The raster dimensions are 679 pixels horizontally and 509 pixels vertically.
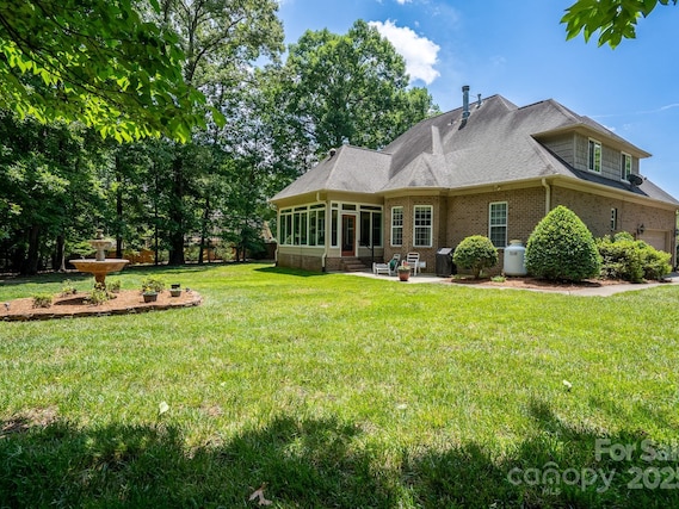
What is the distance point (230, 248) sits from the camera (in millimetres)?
28887

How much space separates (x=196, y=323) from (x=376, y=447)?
4.56 m

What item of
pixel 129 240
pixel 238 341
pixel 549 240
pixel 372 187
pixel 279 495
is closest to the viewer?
pixel 279 495

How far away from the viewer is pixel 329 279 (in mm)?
13224

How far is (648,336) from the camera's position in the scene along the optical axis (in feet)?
16.5

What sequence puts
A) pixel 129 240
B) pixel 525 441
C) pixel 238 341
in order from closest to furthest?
pixel 525 441, pixel 238 341, pixel 129 240

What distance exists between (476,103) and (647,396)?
19.4 metres

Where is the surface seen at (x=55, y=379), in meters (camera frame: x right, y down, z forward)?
(-2.83, 1.25, 3.44)

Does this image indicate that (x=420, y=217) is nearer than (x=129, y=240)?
Yes

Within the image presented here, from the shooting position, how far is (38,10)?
7.47 feet

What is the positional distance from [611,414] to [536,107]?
16626mm

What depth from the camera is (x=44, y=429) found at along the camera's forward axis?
2508 mm

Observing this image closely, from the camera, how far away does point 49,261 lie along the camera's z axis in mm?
22949

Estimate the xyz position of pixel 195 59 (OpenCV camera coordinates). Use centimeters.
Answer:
(-996, -1348, 2391)

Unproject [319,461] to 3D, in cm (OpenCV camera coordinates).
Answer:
(-13, 130, 218)

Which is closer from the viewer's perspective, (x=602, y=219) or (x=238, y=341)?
(x=238, y=341)

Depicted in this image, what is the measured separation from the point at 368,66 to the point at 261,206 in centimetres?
1570

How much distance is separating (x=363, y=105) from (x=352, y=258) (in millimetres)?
19955

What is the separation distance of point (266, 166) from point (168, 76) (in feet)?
91.9

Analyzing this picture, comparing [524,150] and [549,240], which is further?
[524,150]

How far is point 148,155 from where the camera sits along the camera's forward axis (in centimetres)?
2116

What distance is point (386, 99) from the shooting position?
101 feet

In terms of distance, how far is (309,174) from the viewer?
65.7 ft
